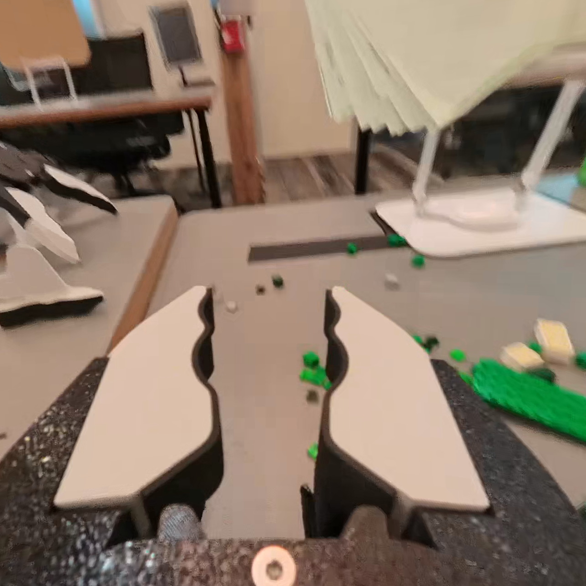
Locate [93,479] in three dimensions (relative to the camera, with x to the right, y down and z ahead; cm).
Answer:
(-3.5, 3.3, 6.0)

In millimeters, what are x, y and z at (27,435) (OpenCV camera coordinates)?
(-53, 28, 67)

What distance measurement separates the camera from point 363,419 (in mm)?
76

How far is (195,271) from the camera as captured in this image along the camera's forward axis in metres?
0.40

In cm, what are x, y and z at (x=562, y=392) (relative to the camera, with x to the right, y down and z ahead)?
(16.2, 6.2, 23.0)

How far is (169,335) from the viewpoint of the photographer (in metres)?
0.10

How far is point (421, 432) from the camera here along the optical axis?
7.4 cm

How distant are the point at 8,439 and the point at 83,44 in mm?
1735

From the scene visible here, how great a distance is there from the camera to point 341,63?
367 millimetres

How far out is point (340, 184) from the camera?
9.588ft

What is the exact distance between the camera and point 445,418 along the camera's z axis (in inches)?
3.06

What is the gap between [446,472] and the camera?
6.6 centimetres

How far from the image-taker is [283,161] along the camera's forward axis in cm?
367.0

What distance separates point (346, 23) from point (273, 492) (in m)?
0.39

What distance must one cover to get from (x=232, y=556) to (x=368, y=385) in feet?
0.16
